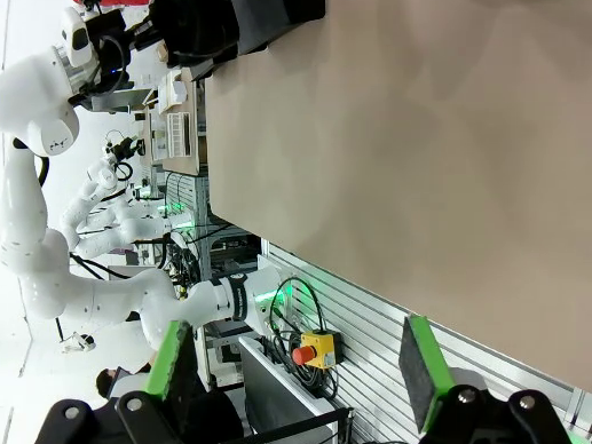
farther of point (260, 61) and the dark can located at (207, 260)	dark can not found
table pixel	(432, 109)
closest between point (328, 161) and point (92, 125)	point (328, 161)
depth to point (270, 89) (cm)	77.3
